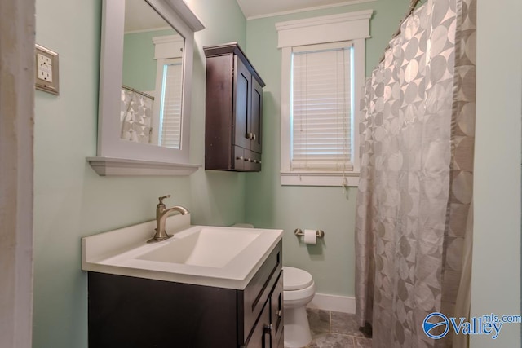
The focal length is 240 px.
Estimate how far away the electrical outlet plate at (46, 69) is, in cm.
64.6
